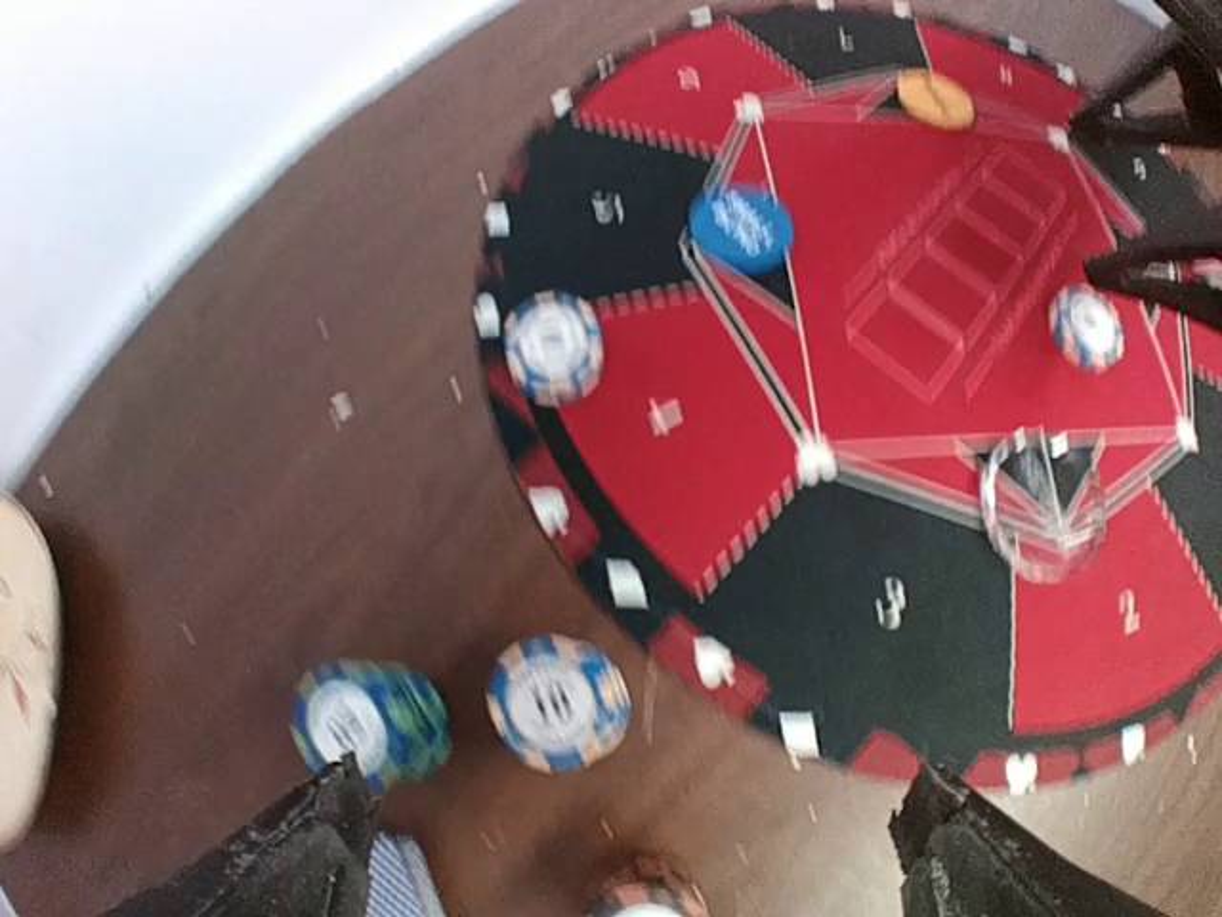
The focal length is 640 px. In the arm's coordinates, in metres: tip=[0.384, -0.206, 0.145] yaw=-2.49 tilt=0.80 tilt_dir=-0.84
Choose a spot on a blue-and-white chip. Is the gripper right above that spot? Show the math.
Blue-and-white chip: pixel (558, 696)
Going straight down, the gripper lands at: (665, 760)
Offset right in the picture ≈ -0.031 m
Offset up in the picture ≈ 0.022 m
Picture right, in the arm's axes = (cos(yaw), sin(yaw)) = (cos(-2.49), sin(-2.49)) = (-0.795, -0.606)
Picture up, in the arm's axes = (-sin(yaw), cos(yaw)) = (0.606, -0.795)
Move = offset right × picture right + offset up × picture up = -0.031 × (-0.795, -0.606) + 0.022 × (0.606, -0.795) = (0.038, 0.001) m
Target = tip + move = (0.384, -0.206) + (0.038, 0.001) = (0.422, -0.205) m
Length of the move = √(0.038² + 0.001²) = 0.038 m
Lined up (within 0.02 m)? 0.038 ≥ 0.02, so no
